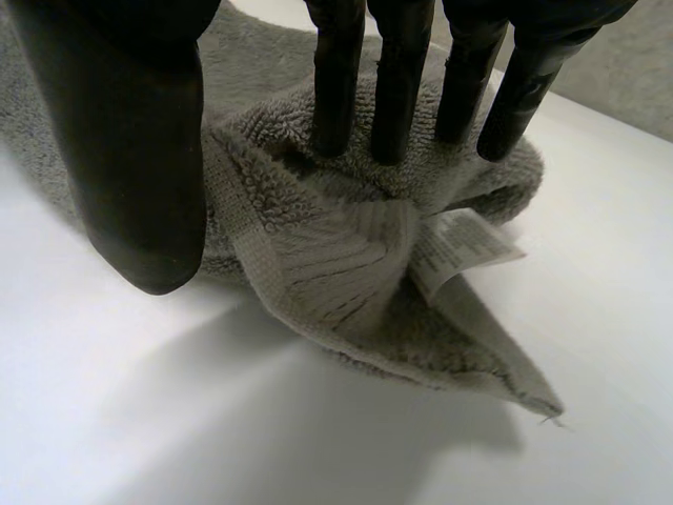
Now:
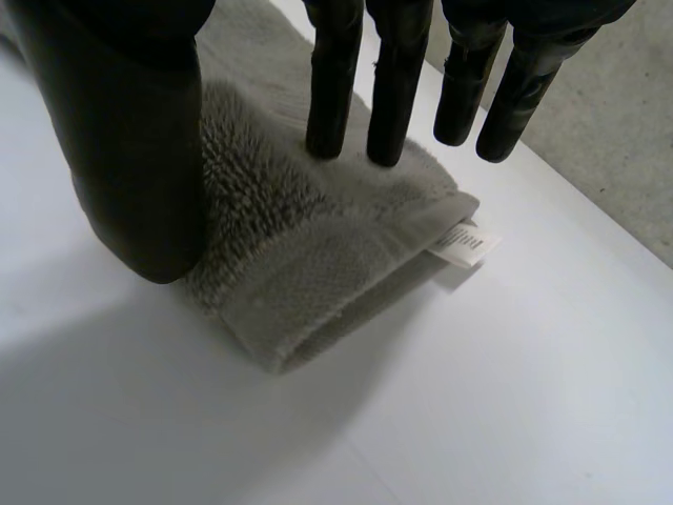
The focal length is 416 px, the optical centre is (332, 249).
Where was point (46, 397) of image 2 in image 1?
out of view
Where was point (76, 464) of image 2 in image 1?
out of view
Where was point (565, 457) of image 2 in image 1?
out of view
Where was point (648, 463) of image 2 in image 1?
out of view
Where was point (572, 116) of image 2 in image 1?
out of view
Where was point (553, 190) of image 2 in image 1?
out of view
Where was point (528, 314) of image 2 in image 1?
out of view
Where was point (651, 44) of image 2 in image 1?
out of view
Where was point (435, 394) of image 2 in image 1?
out of view
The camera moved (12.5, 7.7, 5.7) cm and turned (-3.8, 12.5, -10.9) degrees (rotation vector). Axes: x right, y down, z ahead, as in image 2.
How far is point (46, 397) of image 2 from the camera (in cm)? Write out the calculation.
Same point in image 1: out of view, so can't triangulate
Depth ≈ 19.5 cm
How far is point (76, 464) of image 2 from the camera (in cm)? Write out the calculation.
Same point in image 1: out of view, so can't triangulate
Depth ≈ 18.5 cm
